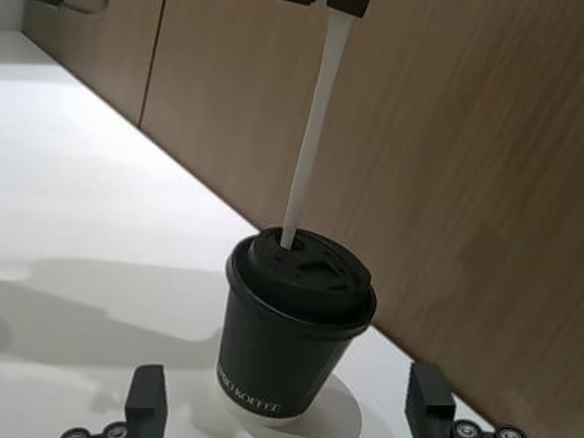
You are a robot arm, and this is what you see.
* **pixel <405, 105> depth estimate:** 18 in
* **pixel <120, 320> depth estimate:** 16 in
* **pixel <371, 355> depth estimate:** 18 in
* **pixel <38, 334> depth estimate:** 15 in
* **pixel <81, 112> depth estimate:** 28 in
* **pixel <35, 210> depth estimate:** 20 in
